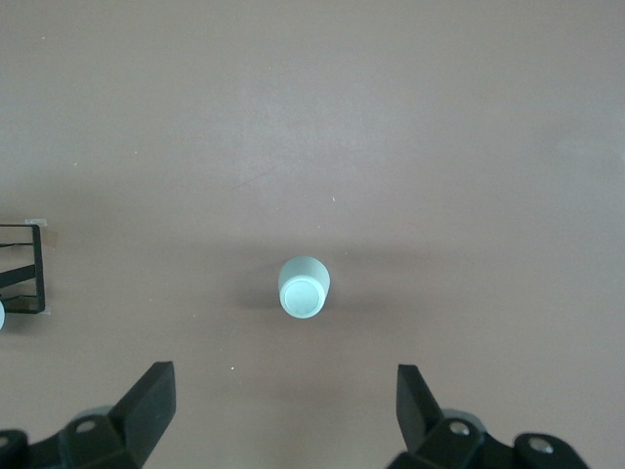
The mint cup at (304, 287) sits 0.475 metres from the camera.
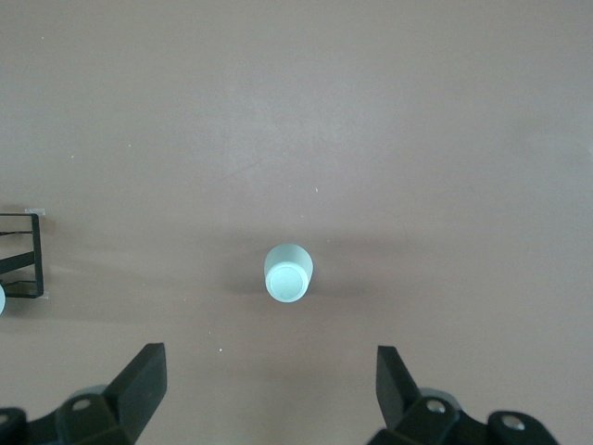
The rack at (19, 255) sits 0.513 metres from the camera.
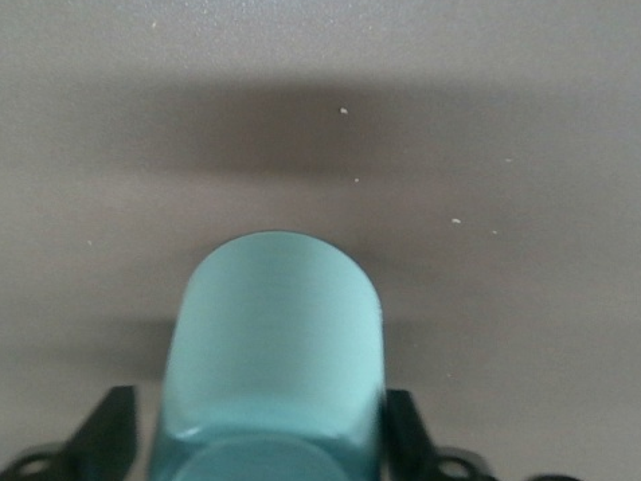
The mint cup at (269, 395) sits 0.121 metres from the camera.
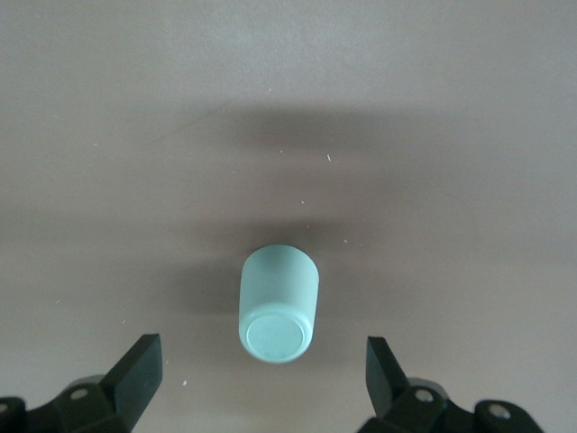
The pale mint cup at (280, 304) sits 0.262 metres from the camera.
